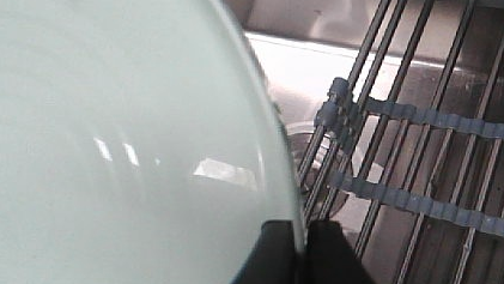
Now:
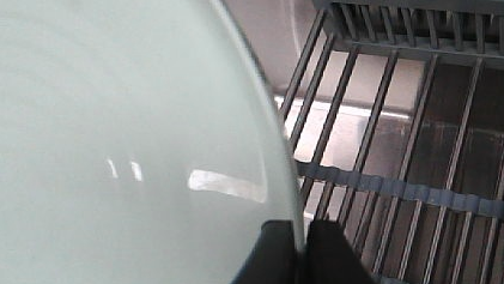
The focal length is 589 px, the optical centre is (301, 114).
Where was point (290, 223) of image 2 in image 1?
on the gripper
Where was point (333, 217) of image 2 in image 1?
[410, 148]
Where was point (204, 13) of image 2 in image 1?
moved
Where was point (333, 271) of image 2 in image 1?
on the gripper
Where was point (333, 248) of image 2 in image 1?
on the gripper
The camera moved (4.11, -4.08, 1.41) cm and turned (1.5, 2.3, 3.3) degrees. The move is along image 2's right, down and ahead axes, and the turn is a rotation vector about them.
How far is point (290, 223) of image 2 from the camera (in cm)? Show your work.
In image 1: it moves with the camera, so can't triangulate
Depth by eye ≈ 11.4 cm
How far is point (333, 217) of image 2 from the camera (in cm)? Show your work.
In image 1: (410, 148)
Lens distortion: small
With the camera's turn undone = (410, 148) rotated by (-1.5, -2.3, -3.3) degrees = (388, 158)
Disparity in y = 158 − 217 = -59 px
Pixels from centre = 158 − 114 = 44 px
Depth = (focal length × move down − pixels from centre × move ahead) ÷ disparity = (589 × (-4.08) − 44 × 1.41) ÷ (-59) = (-2403.12 − 62.04) ÷ (-59) = -2465.16 ÷ (-59) = 41.8 cm
